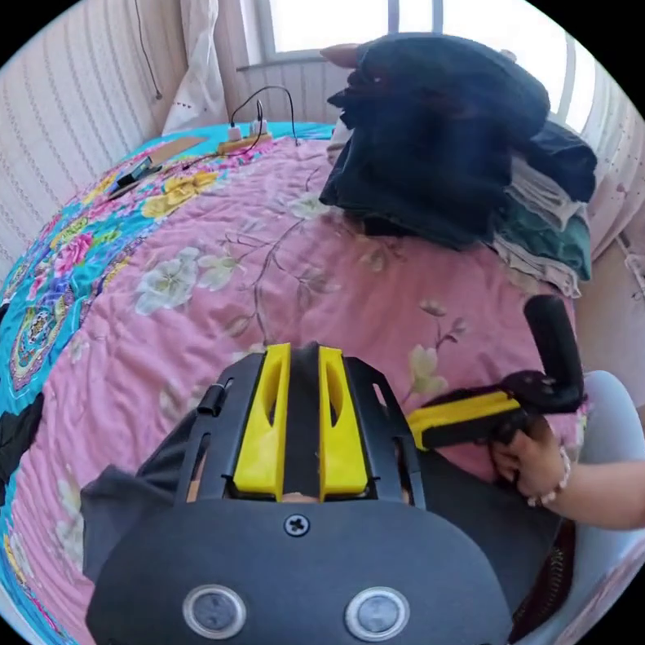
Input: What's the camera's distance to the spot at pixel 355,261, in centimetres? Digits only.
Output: 32.3
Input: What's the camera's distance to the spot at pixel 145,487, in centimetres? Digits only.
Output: 14.7
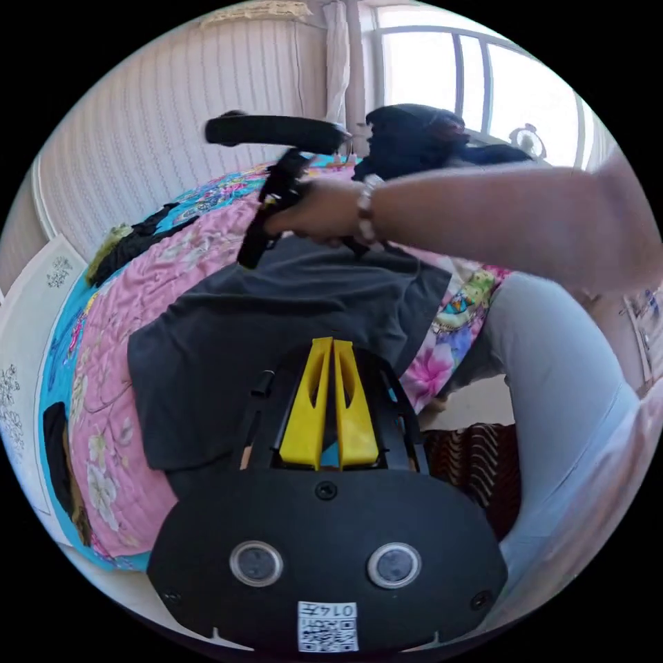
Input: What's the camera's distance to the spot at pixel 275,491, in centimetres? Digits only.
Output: 4.4
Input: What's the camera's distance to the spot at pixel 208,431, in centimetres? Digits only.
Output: 16.9
